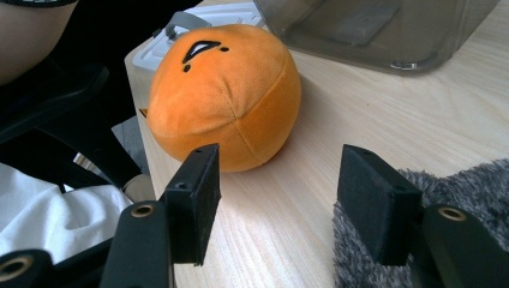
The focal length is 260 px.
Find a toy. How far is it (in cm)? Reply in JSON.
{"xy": [225, 90], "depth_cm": 15.5}
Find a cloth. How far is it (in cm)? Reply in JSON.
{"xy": [468, 180], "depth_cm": 13.3}
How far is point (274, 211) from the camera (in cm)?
19.5
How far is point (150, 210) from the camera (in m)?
0.067
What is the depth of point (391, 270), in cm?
12.7
